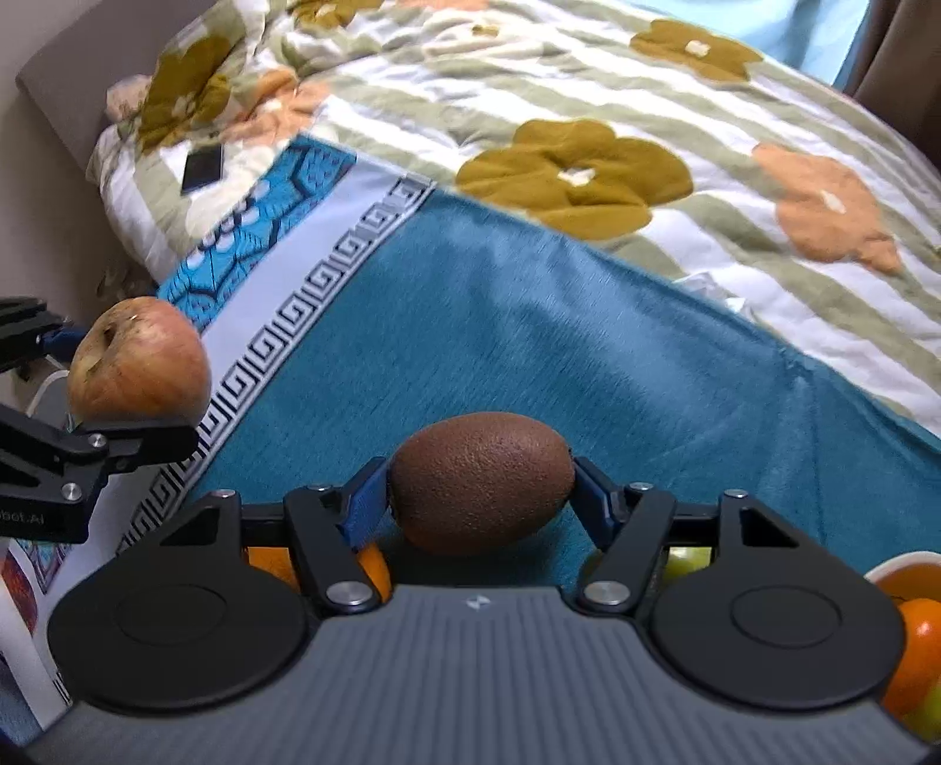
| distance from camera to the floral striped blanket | 525mm |
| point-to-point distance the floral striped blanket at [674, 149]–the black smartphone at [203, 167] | 790mm |
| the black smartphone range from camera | 635mm |
